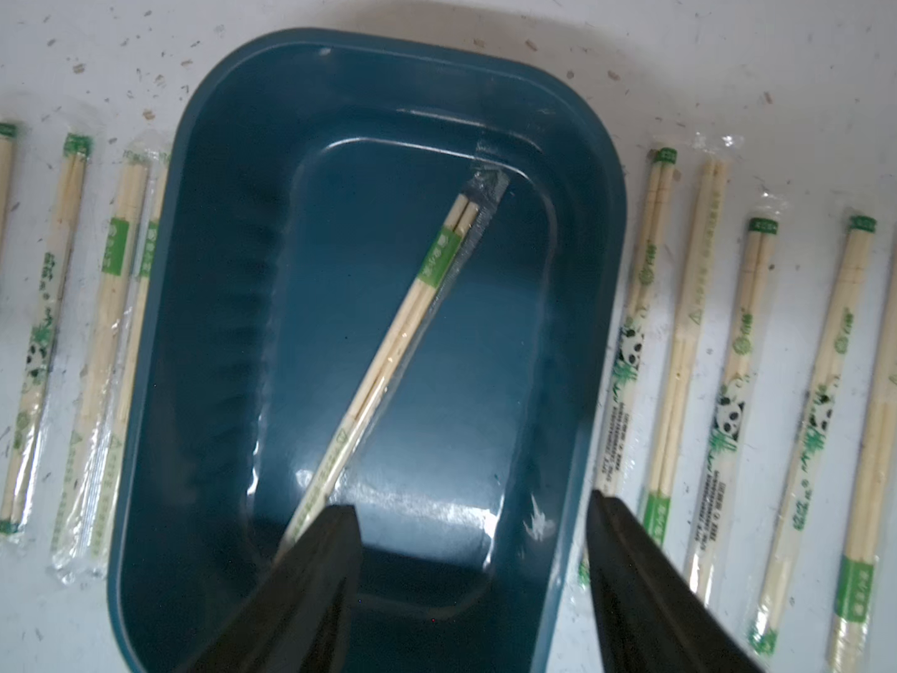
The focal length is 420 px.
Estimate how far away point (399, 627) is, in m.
0.210
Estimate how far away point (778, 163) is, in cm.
20.5
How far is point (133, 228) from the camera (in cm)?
22.0
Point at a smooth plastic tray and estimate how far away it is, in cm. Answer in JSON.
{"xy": [333, 133], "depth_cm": 20.8}
